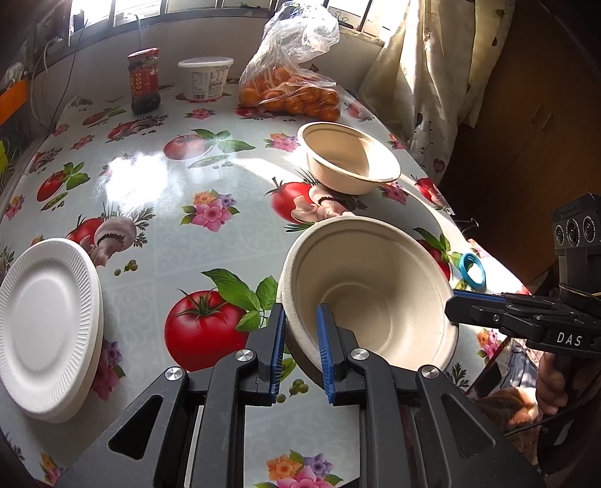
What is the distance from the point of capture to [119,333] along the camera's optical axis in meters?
0.135

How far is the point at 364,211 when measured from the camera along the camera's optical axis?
268 mm

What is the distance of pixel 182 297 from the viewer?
16.7 cm

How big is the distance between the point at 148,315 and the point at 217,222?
0.109 m

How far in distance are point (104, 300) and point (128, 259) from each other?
4.5 cm

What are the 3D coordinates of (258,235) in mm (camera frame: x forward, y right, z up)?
(216, -38, 16)

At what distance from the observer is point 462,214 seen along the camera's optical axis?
2.759ft

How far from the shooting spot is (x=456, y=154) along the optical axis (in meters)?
0.761

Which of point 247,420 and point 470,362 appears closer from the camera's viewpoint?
point 247,420

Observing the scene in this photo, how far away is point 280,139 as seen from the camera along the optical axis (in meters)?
0.325

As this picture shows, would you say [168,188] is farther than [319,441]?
Yes

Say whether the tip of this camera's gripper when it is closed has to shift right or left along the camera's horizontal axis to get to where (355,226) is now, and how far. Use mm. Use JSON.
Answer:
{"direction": "right", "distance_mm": 43}

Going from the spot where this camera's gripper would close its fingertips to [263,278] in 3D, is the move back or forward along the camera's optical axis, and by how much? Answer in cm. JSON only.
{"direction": "forward", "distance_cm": 6.3}

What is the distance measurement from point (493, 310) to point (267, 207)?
0.223 m

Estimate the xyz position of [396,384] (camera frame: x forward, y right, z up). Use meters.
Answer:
(0.066, 0.034, -0.046)

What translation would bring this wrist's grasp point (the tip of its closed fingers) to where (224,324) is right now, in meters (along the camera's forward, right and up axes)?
(0.034, -0.057, -0.020)

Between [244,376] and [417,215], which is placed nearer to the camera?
[244,376]

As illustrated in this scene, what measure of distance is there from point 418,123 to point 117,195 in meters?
0.692

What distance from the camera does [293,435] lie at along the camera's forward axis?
4.98 inches

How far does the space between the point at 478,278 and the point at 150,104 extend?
0.643 metres

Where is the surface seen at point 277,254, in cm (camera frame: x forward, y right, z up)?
(20.9, -2.0, -0.2)

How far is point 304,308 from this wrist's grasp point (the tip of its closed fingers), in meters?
0.019

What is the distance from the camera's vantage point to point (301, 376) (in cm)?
15.4

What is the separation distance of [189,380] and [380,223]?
165mm

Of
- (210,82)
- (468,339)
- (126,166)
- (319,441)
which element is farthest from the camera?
(210,82)

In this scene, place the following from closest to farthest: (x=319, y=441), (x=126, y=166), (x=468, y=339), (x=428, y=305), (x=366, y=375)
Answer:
(x=366, y=375)
(x=319, y=441)
(x=428, y=305)
(x=468, y=339)
(x=126, y=166)

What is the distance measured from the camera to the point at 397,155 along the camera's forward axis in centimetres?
38.0
